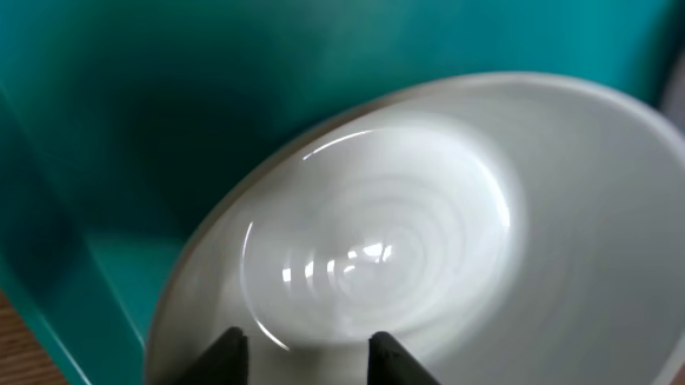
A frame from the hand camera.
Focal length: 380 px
TCP correction for the white bowl near (461, 223): 4.5 cm to the right and 2.1 cm up
forward distance from the jaw tips along the approach axis to the white bowl near (461, 223): 2.7 cm
